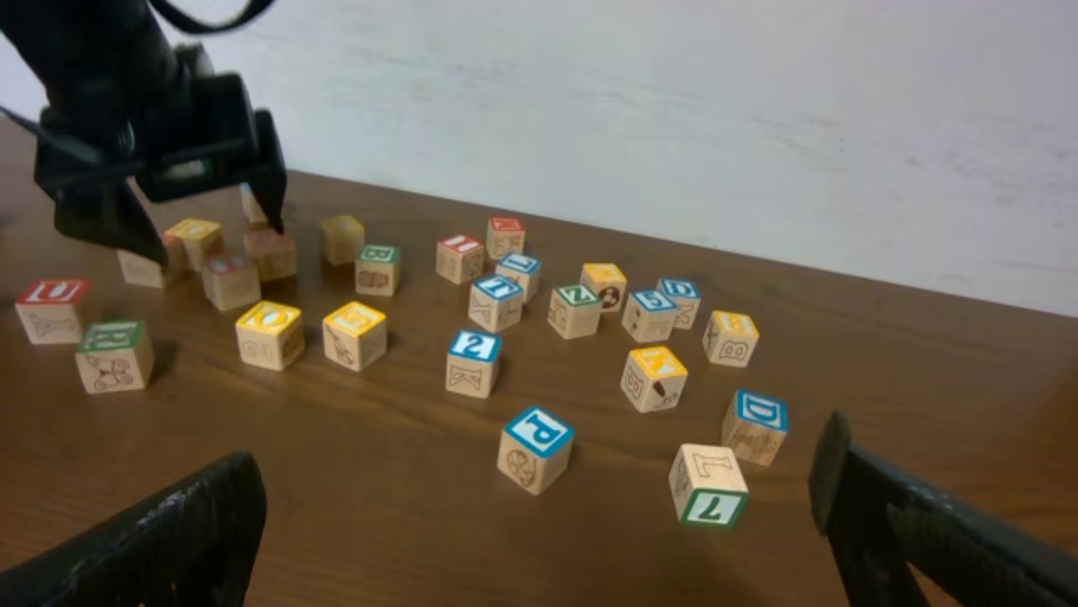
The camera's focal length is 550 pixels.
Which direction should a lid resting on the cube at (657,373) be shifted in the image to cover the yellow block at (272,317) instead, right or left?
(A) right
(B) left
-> (B) left
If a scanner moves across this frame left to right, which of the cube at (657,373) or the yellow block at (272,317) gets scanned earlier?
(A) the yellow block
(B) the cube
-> (A) the yellow block
